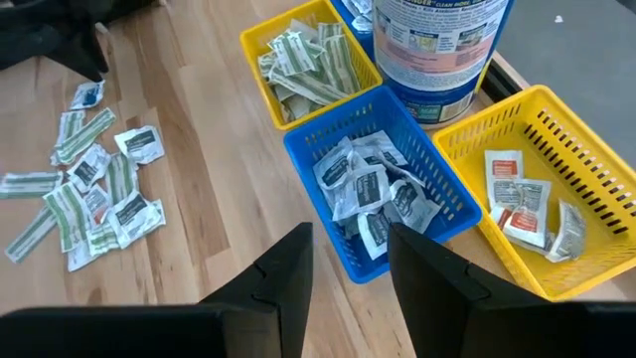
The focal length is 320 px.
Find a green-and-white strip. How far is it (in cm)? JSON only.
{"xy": [23, 185], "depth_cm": 40.9}
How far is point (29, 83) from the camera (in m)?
0.492
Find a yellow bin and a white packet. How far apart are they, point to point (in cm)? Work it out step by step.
Yellow bin: pixel (531, 124), depth ≈ 30.6 cm
White packet: pixel (89, 168), depth ≈ 40.1 cm
Difference in the image plane ≈ 49.6 cm
Depth difference = 40.1 − 30.6 = 9.5 cm
Total distance = √(difference in the image plane² + depth difference²) = √(49.6² + 9.5²) = 50.5 cm
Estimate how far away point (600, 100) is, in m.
1.226
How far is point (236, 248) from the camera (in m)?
0.330
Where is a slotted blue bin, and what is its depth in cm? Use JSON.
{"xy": [374, 112], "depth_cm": 32.6}
